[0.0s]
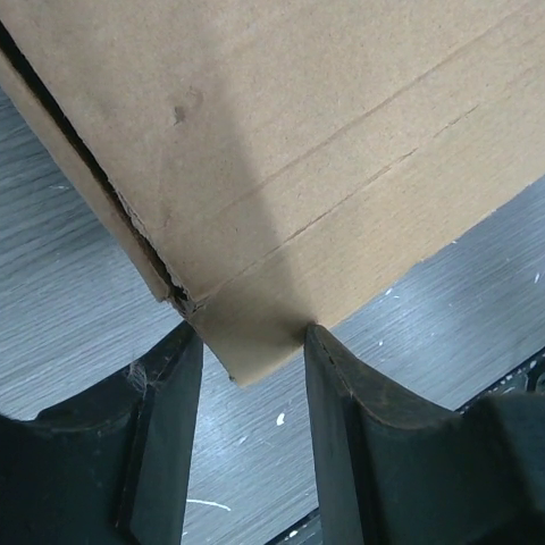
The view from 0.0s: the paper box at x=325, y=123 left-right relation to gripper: right
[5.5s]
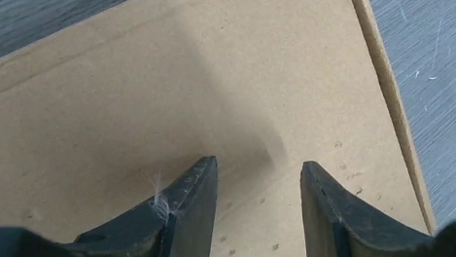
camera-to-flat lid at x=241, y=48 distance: 14.5 centimeters
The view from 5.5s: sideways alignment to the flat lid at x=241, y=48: left 0.5 centimeters
